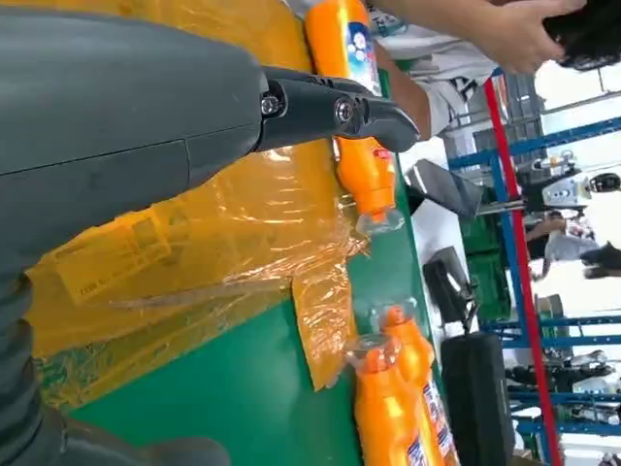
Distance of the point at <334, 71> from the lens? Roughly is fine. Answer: 0.50 m
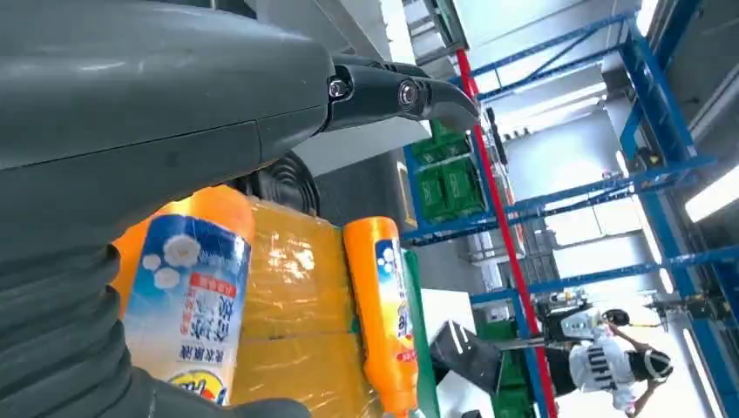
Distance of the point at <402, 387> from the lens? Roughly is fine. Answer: 0.49 m
